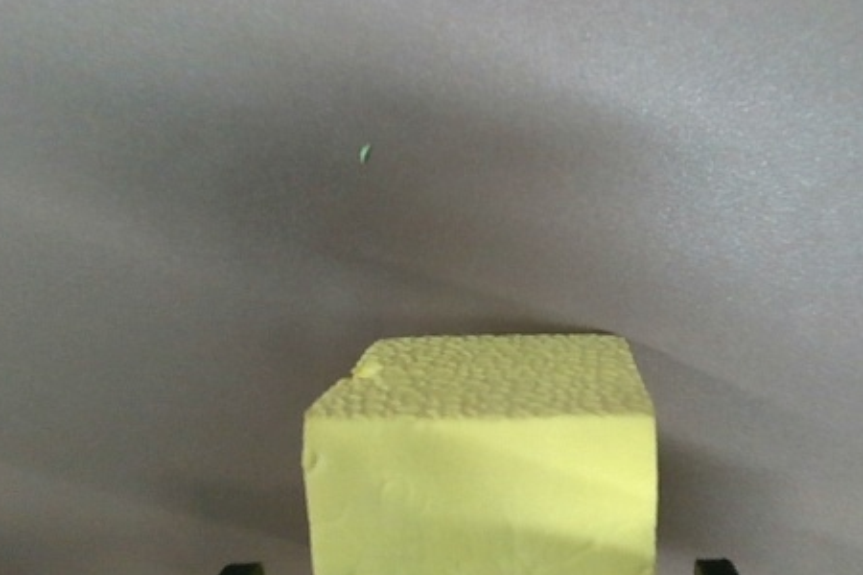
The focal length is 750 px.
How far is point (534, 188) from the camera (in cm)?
16.7
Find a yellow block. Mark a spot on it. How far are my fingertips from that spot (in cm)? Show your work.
Where the fingertips would meet: at (481, 572), depth ≈ 16.4 cm
Yellow block: at (484, 537), depth ≈ 12.1 cm
Ahead = object depth − fingertip depth = 12.1 − 16.4 = -4.3 cm
Right of the fingertips ≈ 0.3 cm
Down from the fingertips ≈ -2.1 cm
Distance = √(ahead² + right² + down²) = √((-4.3)² + 0.3² + (-2.1)²) = 4.8 cm
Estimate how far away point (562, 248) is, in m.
0.169
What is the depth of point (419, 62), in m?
0.162
